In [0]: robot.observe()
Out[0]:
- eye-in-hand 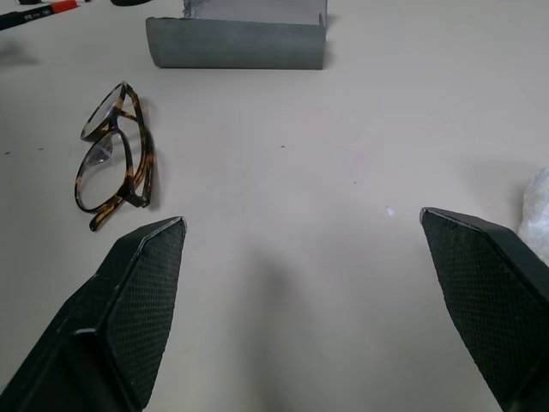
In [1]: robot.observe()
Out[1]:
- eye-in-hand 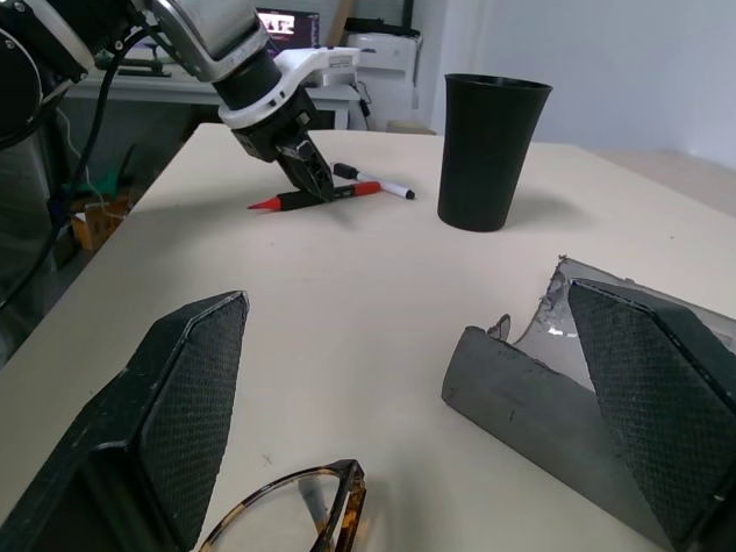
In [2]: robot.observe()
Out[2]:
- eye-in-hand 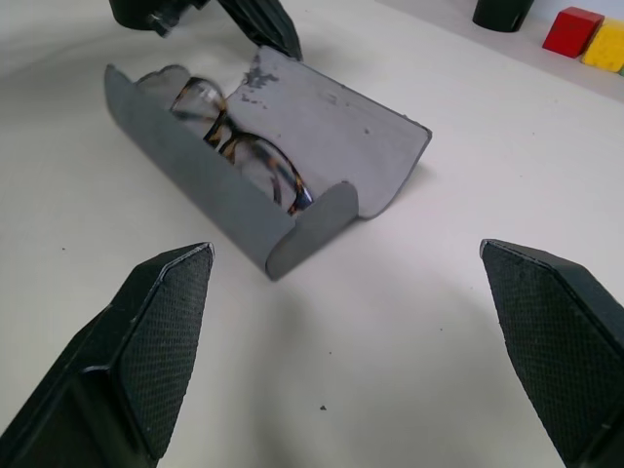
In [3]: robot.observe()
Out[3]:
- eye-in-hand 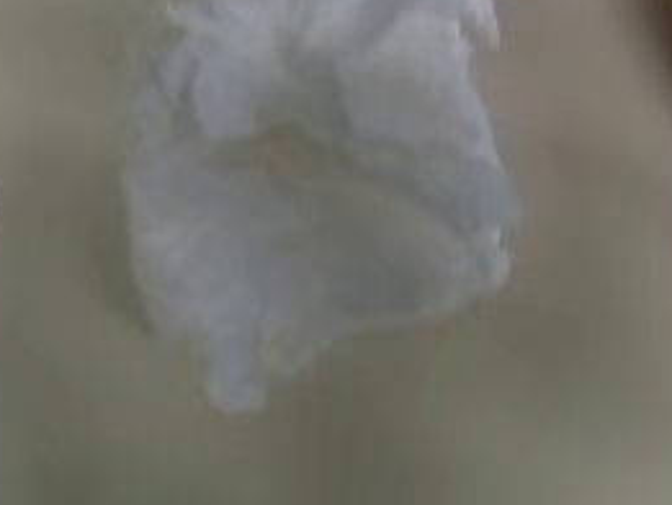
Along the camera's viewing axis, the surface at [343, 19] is 0.122m out.
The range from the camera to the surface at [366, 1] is 0.123m.
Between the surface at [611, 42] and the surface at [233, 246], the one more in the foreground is the surface at [233, 246].
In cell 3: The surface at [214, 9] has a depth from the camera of 0.122m.
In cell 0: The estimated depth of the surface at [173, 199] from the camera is 0.204m.
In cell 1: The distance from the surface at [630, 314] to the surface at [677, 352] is 0.012m.
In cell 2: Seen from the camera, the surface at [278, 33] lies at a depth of 0.263m.
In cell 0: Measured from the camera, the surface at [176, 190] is 0.209m away.
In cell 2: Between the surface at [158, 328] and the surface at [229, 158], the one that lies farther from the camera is the surface at [229, 158].
